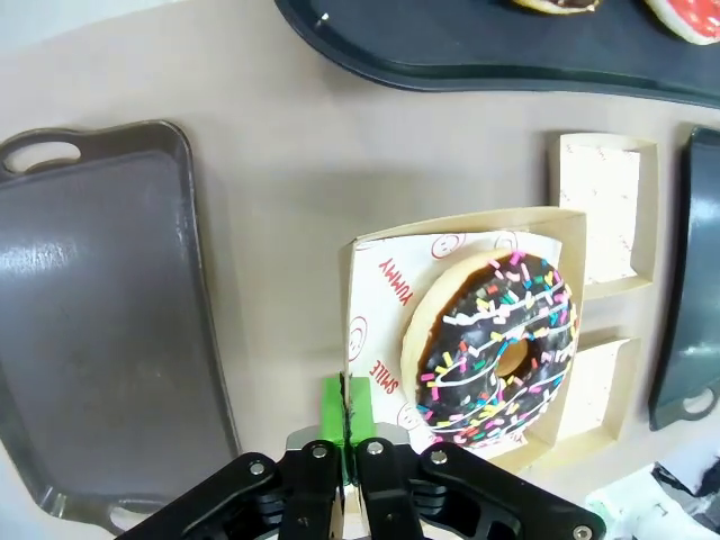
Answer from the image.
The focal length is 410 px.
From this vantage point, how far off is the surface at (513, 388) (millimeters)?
165mm.
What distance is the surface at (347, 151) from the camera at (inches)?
11.8in.
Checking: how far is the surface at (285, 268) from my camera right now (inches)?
12.4in.
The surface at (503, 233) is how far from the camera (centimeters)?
16.1cm.
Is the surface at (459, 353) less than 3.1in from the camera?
Nope.
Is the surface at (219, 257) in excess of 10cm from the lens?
Yep.
